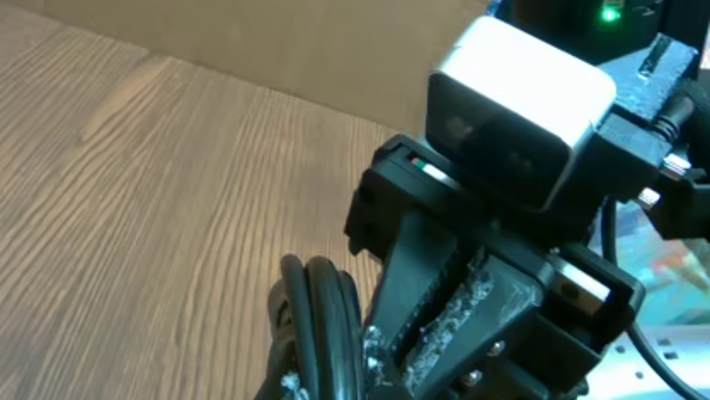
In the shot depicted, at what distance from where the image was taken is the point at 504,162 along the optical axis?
151 mm

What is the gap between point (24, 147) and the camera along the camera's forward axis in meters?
0.562

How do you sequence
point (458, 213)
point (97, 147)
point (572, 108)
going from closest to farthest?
1. point (572, 108)
2. point (458, 213)
3. point (97, 147)

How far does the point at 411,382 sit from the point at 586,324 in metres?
0.069

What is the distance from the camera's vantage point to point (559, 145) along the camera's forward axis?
0.130 meters

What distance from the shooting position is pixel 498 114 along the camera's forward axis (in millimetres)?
136

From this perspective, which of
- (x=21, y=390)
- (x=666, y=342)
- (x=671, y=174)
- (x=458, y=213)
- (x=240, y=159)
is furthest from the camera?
(x=240, y=159)

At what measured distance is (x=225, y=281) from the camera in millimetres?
526

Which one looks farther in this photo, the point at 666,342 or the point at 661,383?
the point at 666,342

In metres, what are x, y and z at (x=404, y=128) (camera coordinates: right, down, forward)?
(0.078, -0.114, 0.878)

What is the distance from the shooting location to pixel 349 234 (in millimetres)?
224

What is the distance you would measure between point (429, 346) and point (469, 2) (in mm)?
683

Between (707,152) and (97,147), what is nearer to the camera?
(707,152)

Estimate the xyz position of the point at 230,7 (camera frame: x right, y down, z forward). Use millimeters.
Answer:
(-175, -271, 763)

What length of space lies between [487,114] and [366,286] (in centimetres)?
46.5

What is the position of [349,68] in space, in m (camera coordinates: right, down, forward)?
(-0.008, -0.196, 0.817)

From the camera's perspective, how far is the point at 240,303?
1.683 feet

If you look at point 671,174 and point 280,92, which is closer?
point 671,174

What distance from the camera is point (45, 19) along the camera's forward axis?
0.762 m

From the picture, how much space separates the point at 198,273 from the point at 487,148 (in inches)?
16.55

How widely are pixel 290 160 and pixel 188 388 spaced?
348mm

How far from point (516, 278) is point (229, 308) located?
0.377 meters

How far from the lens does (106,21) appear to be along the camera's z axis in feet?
2.541
